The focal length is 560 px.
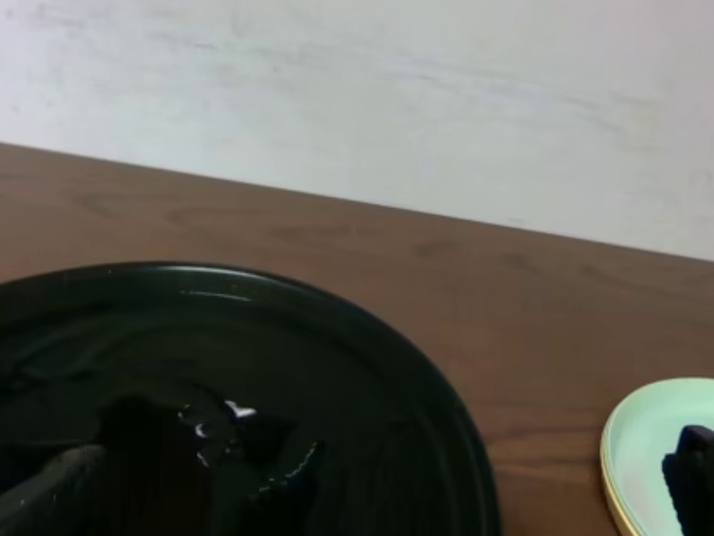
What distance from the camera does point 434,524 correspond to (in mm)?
274

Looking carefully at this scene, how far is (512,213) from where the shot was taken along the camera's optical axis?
1.987ft

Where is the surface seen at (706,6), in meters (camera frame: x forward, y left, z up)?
(0.490, -0.313, 0.235)

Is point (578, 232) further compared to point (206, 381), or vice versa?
point (578, 232)

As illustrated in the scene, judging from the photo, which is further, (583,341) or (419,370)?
(583,341)

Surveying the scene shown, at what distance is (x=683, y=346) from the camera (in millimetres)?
448

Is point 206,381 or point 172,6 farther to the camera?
point 172,6

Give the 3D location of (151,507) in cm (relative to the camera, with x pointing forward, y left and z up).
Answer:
(26.6, 9.7, -11.3)

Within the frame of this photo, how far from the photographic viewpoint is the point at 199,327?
1.283 ft

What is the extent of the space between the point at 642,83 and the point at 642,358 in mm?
271

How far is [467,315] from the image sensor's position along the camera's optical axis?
0.452m

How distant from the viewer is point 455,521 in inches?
10.82

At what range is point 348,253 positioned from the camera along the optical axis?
20.46 inches

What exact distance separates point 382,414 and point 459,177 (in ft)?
1.076

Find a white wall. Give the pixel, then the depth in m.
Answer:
(401, 90), 0.559 m

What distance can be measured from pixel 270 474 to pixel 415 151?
0.390m

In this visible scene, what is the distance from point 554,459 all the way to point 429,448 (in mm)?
76

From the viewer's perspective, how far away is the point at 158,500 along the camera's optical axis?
27.0cm
